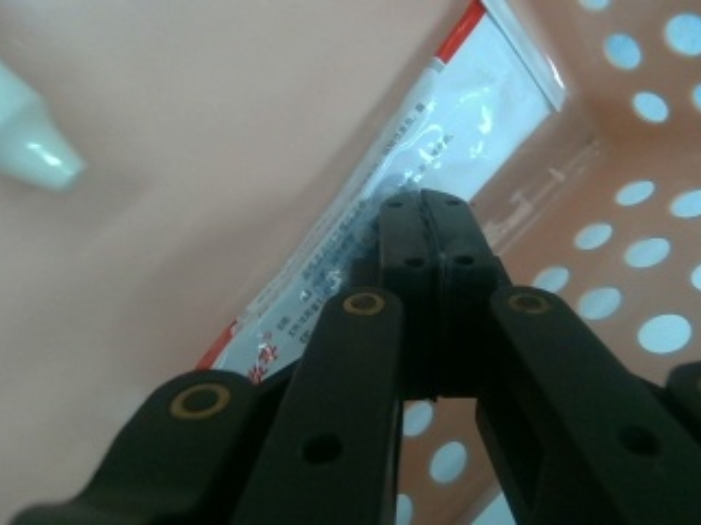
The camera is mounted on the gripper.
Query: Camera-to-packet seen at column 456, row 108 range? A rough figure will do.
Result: 10 cm.
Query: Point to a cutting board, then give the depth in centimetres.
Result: Not found.
